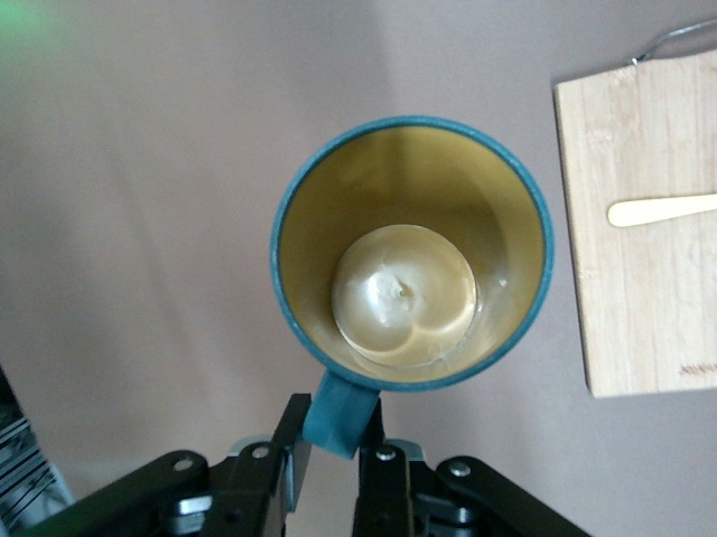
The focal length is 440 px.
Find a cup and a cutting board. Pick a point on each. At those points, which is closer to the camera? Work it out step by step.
Cup: pixel (411, 235), depth ~ 19.5 cm
Cutting board: pixel (639, 123), depth ~ 39.2 cm
Comparison: 19.5 < 39.2
Answer: cup
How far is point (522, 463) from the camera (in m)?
0.53
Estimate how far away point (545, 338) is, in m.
0.48
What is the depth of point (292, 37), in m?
0.44
